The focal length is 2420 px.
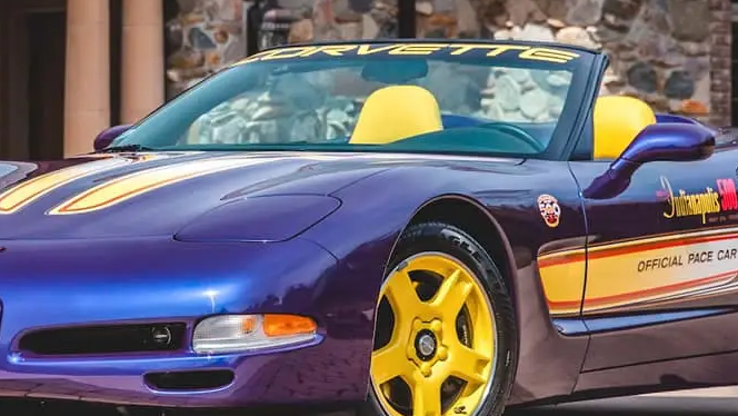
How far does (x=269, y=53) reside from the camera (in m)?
8.49

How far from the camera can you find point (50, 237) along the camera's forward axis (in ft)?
21.7

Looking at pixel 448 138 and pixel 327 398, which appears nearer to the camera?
pixel 327 398

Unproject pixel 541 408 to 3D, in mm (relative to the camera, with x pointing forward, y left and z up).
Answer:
(9348, -667, -775)

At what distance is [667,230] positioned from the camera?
7.84 meters

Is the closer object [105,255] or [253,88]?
[105,255]

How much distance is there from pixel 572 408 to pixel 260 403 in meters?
3.24

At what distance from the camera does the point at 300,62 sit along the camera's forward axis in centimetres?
827

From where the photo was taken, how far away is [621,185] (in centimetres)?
768

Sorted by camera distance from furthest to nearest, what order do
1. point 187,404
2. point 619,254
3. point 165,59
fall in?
point 165,59 > point 619,254 > point 187,404

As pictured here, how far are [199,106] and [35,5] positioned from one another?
9.39 meters

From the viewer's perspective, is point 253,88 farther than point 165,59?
No

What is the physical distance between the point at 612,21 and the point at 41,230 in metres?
9.15

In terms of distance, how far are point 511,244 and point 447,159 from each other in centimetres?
42

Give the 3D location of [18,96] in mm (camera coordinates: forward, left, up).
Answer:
(17801, 2591, 825)

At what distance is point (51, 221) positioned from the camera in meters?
6.72

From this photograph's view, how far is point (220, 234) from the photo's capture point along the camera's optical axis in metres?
6.51

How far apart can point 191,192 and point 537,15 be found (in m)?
9.10

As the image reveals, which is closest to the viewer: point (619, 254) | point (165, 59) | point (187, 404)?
point (187, 404)

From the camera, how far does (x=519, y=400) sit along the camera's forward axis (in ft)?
23.6

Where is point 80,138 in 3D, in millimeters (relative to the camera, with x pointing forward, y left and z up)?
(15230, 1822, 439)

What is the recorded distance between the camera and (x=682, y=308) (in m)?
7.95

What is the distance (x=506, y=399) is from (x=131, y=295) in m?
1.29
